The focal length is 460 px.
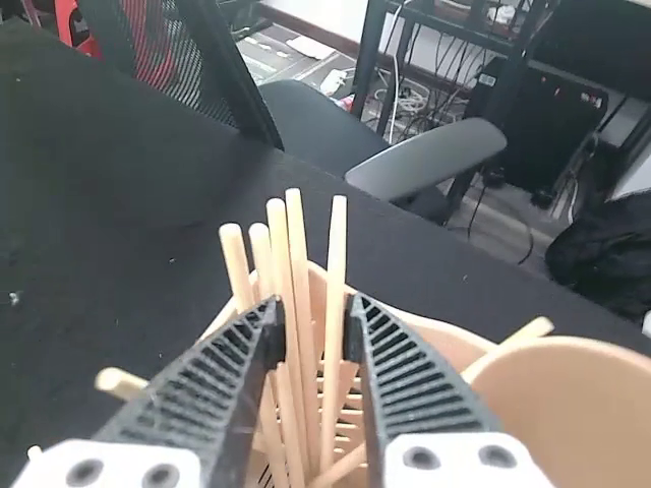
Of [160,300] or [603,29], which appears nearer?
[160,300]

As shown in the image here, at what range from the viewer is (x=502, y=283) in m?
0.35

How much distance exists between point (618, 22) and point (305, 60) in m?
1.18

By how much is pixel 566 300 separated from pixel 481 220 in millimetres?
1188

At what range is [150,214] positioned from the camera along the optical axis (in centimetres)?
37.9

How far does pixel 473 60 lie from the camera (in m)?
1.62

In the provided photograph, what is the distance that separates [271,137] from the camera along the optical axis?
45.6 cm

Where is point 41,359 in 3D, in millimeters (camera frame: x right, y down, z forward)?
(-171, 74, 284)

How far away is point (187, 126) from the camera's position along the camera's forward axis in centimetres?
45.9

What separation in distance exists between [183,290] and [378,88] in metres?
1.48

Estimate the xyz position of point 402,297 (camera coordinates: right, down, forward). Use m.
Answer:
(0.060, 0.044, 0.338)

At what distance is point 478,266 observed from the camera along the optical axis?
1.199 ft

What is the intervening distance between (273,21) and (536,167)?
4.413ft

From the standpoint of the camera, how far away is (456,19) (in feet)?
3.46

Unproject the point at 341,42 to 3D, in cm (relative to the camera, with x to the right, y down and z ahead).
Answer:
(9.2, -85.8, 203.1)

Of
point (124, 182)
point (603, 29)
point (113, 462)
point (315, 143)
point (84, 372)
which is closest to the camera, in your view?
point (113, 462)

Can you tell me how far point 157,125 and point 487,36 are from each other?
0.85m

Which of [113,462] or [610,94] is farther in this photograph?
[610,94]

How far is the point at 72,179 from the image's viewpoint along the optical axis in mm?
398

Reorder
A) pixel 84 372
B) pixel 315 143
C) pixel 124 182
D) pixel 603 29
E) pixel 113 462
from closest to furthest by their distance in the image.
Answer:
pixel 113 462 → pixel 84 372 → pixel 124 182 → pixel 315 143 → pixel 603 29

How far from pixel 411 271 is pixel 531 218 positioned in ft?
4.33

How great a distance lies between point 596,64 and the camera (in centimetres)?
131.8

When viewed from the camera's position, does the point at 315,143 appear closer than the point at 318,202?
No
